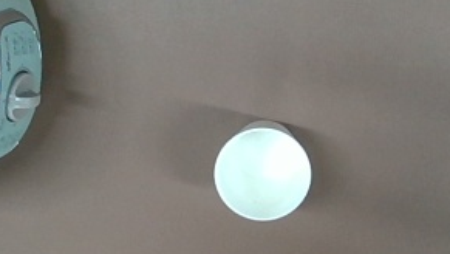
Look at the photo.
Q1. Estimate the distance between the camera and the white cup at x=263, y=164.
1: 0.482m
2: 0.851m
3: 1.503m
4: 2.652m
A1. 1: 0.482m

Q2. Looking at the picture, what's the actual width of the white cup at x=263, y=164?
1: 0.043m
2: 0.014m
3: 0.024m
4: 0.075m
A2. 4: 0.075m

